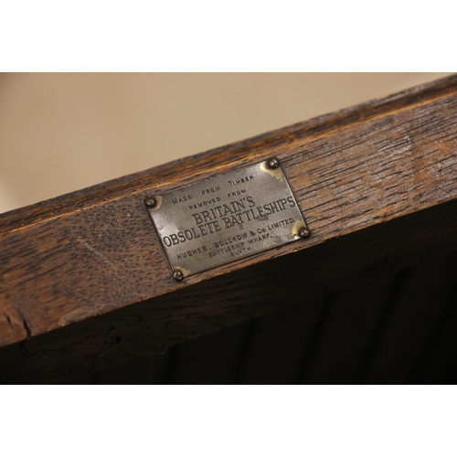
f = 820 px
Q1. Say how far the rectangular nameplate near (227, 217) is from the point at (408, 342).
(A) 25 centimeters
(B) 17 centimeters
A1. (B)

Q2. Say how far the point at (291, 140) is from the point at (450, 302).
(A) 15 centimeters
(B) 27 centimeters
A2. (A)

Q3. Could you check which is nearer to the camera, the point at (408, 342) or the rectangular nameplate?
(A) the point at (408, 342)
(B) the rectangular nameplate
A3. (B)

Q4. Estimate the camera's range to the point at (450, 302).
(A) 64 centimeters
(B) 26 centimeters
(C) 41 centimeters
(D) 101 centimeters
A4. (C)

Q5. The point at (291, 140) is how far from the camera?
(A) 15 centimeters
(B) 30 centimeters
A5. (B)

